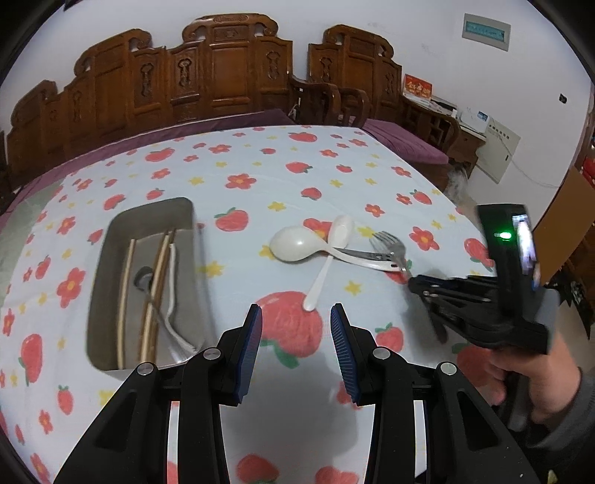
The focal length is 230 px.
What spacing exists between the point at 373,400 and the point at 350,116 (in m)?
1.042

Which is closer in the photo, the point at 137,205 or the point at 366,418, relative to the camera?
the point at 366,418

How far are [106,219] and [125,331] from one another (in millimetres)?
235

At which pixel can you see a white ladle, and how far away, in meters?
(293, 243), 0.278 meters

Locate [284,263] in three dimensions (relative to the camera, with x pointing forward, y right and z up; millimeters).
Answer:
(276, -15, -13)

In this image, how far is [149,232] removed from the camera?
274mm

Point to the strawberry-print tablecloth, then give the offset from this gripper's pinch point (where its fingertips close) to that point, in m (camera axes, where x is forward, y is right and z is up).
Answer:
(260, 179), offset (0.268, -0.066, 0.169)

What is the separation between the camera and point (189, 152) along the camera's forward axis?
46.5 centimetres

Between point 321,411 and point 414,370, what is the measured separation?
140mm

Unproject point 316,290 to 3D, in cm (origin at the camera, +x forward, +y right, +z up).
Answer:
(25.0, 2.2, -4.1)

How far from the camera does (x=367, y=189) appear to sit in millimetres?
414

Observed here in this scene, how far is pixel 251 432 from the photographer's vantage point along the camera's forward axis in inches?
5.87

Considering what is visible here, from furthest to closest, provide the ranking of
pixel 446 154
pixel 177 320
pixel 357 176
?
pixel 446 154 > pixel 357 176 > pixel 177 320

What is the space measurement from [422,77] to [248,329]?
1968 millimetres

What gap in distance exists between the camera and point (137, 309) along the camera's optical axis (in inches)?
8.15

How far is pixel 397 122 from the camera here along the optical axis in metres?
1.309

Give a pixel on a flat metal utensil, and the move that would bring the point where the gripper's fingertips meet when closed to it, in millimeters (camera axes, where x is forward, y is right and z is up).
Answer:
(360, 255), offset (162, 83, 32)

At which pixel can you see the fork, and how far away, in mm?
(390, 246), 286 mm

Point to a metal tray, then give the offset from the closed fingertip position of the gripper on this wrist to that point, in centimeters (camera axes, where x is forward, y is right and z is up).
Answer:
(152, 212), offset (12.6, -19.2, 8.9)

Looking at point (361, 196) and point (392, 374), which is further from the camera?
point (361, 196)

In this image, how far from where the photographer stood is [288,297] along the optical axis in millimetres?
246

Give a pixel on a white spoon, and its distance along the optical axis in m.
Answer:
(329, 256), 0.286 m

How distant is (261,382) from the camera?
18.2 cm
